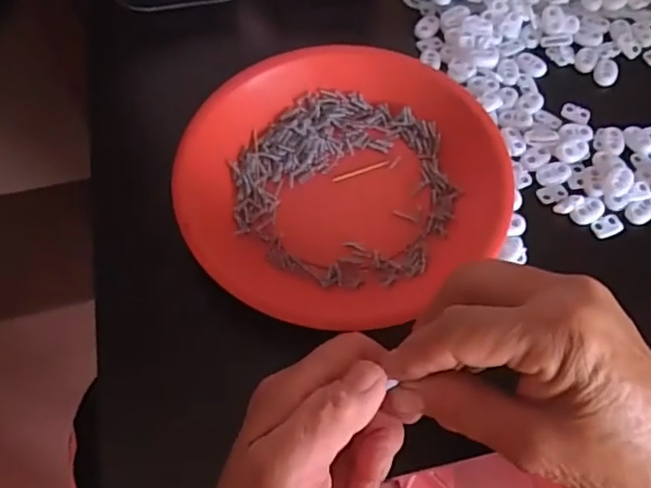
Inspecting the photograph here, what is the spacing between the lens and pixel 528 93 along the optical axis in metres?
0.409

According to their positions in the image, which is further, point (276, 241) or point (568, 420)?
point (276, 241)

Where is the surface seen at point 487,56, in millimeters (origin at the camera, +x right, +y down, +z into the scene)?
(113, -131, 414)

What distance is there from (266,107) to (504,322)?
24.1 centimetres

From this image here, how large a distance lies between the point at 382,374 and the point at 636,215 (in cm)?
21.9

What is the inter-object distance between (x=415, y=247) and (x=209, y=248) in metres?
0.119

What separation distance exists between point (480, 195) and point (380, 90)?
0.104 metres

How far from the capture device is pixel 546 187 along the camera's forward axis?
375mm

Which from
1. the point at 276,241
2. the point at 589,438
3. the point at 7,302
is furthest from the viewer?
the point at 7,302

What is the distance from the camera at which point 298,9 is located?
1.566 ft

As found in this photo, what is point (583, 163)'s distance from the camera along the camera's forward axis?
0.384 metres

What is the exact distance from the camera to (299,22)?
0.482 m

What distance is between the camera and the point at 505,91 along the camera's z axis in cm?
40.8

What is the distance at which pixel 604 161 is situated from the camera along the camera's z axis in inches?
14.94

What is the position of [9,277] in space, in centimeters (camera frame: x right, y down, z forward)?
(-73.5, 7.7, 143.0)

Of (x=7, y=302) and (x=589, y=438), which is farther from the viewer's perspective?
(x=7, y=302)

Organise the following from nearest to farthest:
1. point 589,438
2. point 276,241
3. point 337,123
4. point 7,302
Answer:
point 589,438 → point 276,241 → point 337,123 → point 7,302

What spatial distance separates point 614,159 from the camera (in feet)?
1.246

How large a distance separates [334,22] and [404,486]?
0.757m

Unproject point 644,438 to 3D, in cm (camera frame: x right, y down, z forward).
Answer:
(11.0, 6.7, 20.3)

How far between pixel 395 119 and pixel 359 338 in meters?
0.182

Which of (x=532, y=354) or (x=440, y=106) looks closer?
(x=532, y=354)

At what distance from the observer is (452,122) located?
1.246 ft
